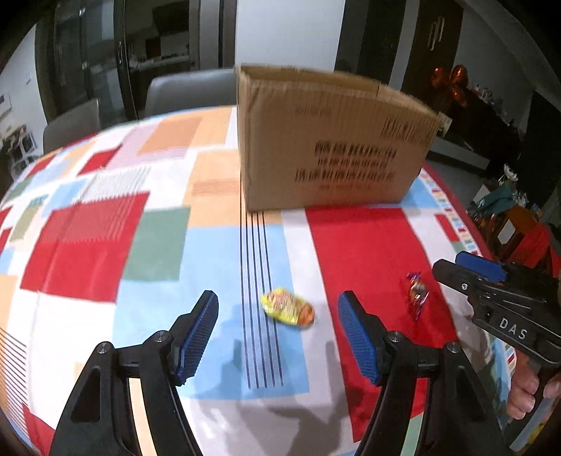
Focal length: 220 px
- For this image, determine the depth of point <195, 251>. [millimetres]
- About 219mm.
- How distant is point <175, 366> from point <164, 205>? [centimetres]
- About 24.3cm.
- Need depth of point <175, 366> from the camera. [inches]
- About 2.5in.
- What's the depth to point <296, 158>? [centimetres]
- About 20.1cm.
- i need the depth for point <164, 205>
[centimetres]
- About 25.8cm.
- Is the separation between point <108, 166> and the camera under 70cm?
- Yes.
